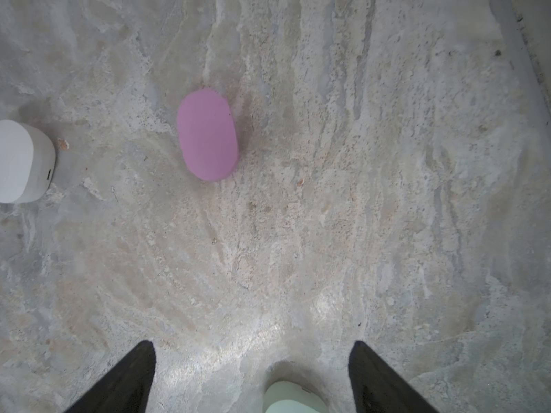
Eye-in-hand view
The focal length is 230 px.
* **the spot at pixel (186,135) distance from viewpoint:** 6.4 in
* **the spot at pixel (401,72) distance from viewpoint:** 7.7 in
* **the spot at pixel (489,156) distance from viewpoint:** 8.0 in
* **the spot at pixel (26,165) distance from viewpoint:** 6.0 in
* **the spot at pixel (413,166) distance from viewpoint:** 7.9 in
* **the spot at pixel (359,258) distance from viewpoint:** 7.8 in
